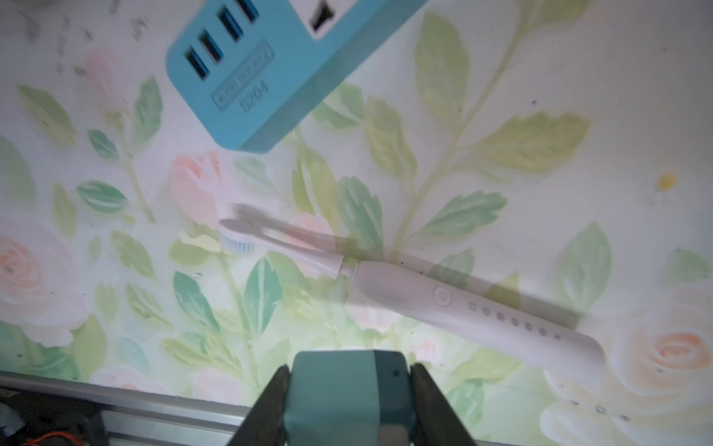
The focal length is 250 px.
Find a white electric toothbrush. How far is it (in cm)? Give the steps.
Location: (528, 338)
Edges: (220, 224), (604, 366)
Size in the image = √((604 − 220)² + (366 − 224)²) = 409 px
Actual size ≈ 21.6 cm
Distance from the camera = focal length × actual size ÷ size in the image = 250 × 21.6 ÷ 409 = 13.2 cm
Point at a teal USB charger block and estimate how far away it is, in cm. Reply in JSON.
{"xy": [258, 58], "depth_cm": 10.5}
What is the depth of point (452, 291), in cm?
13.5
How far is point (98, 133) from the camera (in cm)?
15.4
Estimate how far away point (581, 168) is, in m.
0.128
